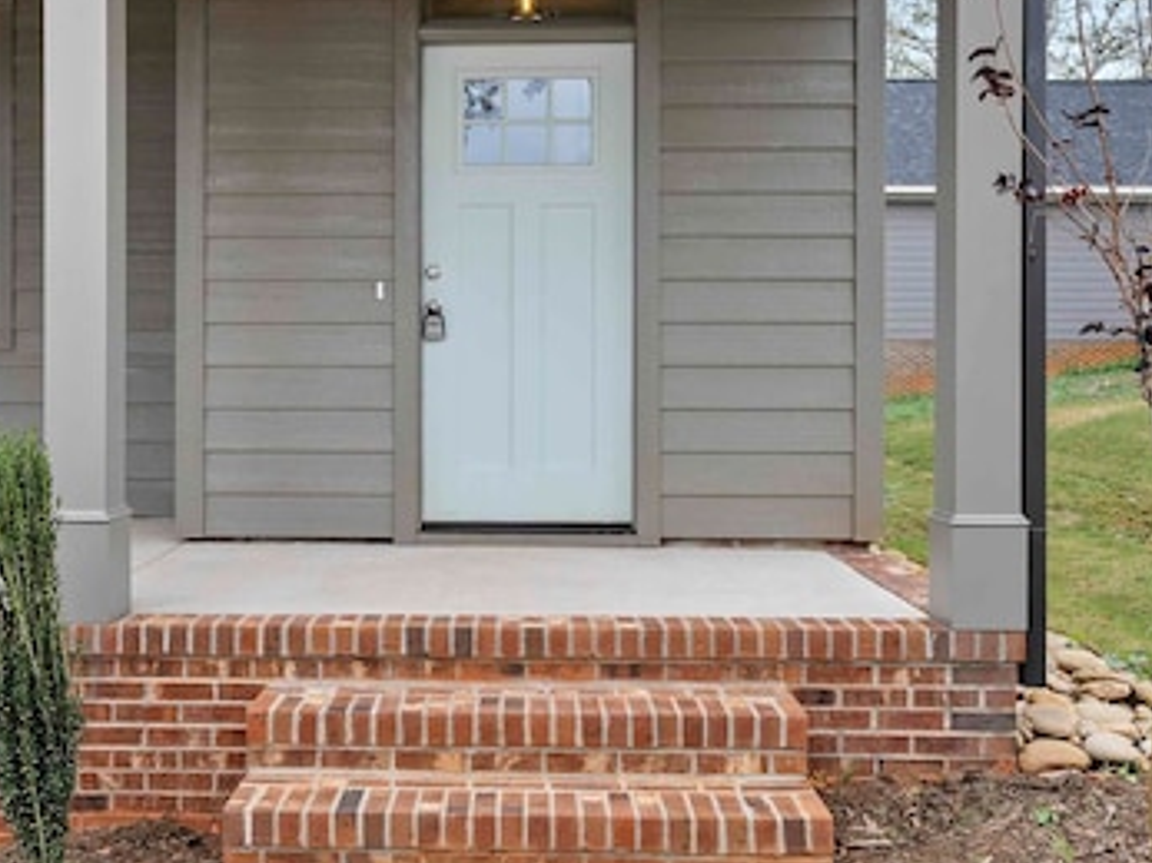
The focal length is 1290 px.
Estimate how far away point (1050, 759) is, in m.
3.275
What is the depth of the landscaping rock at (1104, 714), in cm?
354.5
